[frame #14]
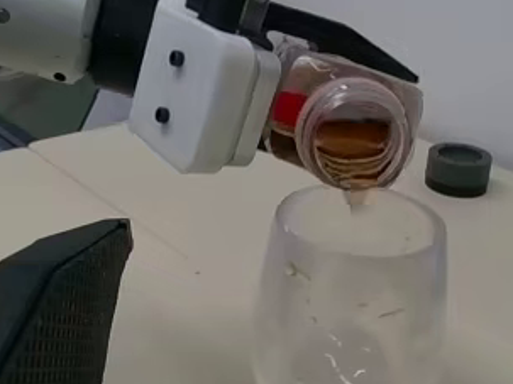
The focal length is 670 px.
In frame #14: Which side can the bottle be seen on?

Right.

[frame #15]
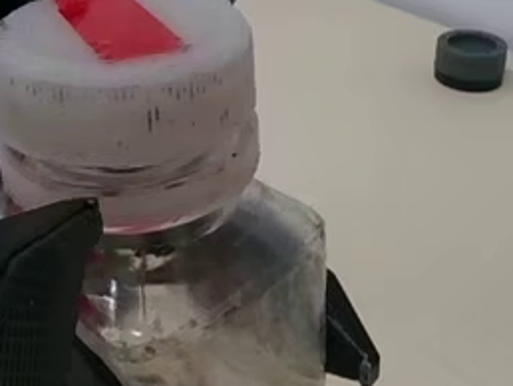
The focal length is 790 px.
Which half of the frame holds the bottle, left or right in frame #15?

Left.

